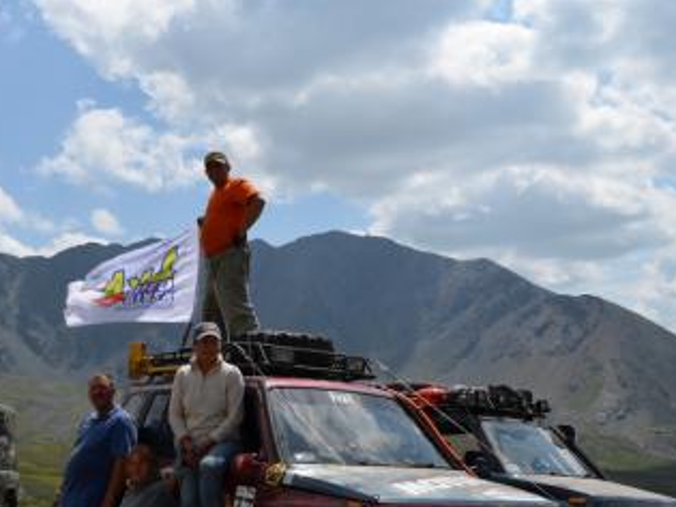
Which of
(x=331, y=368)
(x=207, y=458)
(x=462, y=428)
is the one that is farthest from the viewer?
(x=462, y=428)

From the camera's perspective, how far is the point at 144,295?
13.6m

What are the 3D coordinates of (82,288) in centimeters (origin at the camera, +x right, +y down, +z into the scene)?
(-357, 50, 1452)

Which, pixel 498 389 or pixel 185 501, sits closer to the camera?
pixel 185 501

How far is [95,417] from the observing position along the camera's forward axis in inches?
403

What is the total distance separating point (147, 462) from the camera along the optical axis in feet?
30.4

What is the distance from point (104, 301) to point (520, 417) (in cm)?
576

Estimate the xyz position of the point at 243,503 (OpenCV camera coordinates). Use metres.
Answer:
(-0.77, 2.03, 8.40)

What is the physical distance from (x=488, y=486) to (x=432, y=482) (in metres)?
0.51

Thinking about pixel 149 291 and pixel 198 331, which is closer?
pixel 198 331

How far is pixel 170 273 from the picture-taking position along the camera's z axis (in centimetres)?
1331

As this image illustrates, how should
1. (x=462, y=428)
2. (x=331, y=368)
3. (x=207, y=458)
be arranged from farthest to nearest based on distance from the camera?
(x=462, y=428), (x=331, y=368), (x=207, y=458)

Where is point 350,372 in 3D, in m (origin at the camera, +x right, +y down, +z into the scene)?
(0.13, 1.20, 10.44)

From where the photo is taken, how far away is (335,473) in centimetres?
801

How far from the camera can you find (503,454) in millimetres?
12520

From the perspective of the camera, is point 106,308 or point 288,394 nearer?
point 288,394

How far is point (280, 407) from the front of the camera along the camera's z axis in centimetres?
881

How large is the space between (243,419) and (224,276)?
330 centimetres

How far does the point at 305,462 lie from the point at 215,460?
77cm

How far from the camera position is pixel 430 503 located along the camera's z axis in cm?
738

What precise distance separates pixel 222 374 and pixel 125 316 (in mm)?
5032

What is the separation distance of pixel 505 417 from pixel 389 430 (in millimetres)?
4618

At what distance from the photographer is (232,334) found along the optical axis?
1201 centimetres
